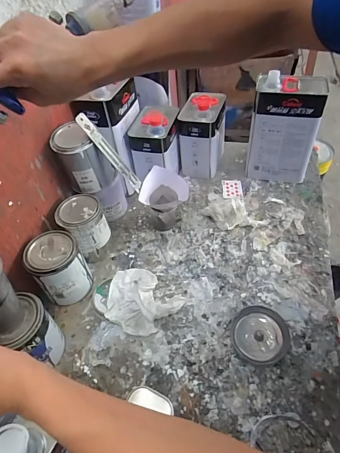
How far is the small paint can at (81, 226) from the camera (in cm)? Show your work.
Endpoints: (64, 200), (104, 246)
Real span ≈ 14.4 cm
Span in pixels = √((104 − 64)² + (246 − 200)²) = 61 px
Focal length ≈ 310 px
Depth = focal length × real span ÷ span in pixels = 310 × 14.4 ÷ 61 = 73.2 cm
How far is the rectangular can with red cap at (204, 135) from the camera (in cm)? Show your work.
Endpoints: (202, 92), (198, 178)
Real span ≈ 25.4 cm
Span in pixels = √((202 − 198)² + (178 − 92)²) = 86 px
Depth = focal length × real span ÷ span in pixels = 310 × 25.4 ÷ 86 = 91.6 cm
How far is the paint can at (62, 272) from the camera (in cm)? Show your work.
Endpoints: (40, 234), (75, 303)
Real span ≈ 16.6 cm
Span in pixels = √((75 − 40)² + (303 − 234)²) = 77 px
Depth = focal length × real span ÷ span in pixels = 310 × 16.6 ÷ 77 = 66.8 cm
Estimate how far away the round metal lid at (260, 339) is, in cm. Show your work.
Endpoints: (260, 306), (260, 365)
Real span ≈ 11.2 cm
Span in pixels = 365 − 306 = 59 px
Depth = focal length × real span ÷ span in pixels = 310 × 11.2 ÷ 59 = 58.8 cm
